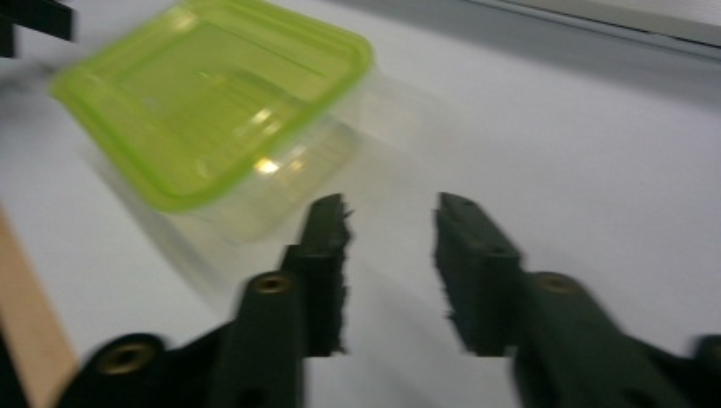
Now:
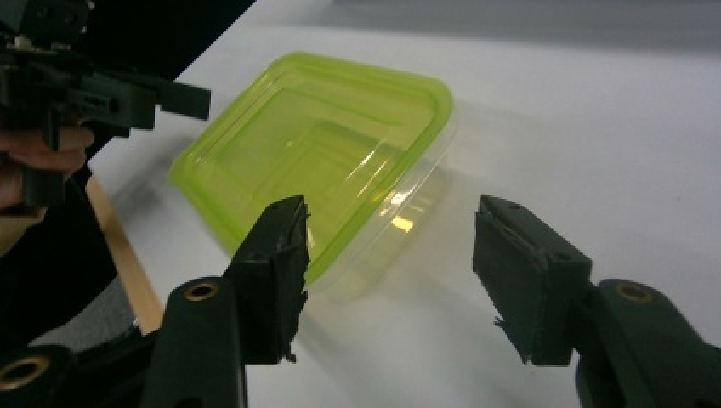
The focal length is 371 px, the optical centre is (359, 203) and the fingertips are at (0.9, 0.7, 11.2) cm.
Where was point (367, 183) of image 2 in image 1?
[269, 128]
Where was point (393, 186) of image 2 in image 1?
[295, 134]
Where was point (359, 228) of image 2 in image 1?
[254, 168]
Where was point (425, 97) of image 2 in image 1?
[349, 52]
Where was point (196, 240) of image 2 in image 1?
[76, 158]
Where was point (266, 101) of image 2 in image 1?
[185, 31]
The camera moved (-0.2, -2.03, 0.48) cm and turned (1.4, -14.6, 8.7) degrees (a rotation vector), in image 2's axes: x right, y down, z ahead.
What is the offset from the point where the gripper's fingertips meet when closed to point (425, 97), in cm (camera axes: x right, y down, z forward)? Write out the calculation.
Match in image 1: (349, 52)
Lens distortion: small
Without the rotation = (349, 52) rotated by (-1.4, 14.6, -8.7) degrees = (422, 56)
Parallax in y = 56 - 97 = -41 px
Pixels from centre = 56 - 203 = -147 px
Depth = (focal length * move down - pixels from centre * move ahead) / parallax = (371 * (-2.03) - (-147) * 0.48) / (-41) = (-753.13 - (-70.56)) / (-41) = -682.57 / (-41) = 16.6 cm
Right of the camera = (x - centre x) * depth / focal length = (425 - 359) * 16.6 / 371 = 3.0 cm
Down from the camera = (y - centre y) * depth / focal length = (97 - 203) * 16.6 / 371 = -4.7 cm
From the fingertips = (right, down, depth) - fingertips = (3.0, -4.7, 16.6) - (0.9, 0.7, 11.2) = (2.1, -5.4, 5.4) cm
Between the fingers? no
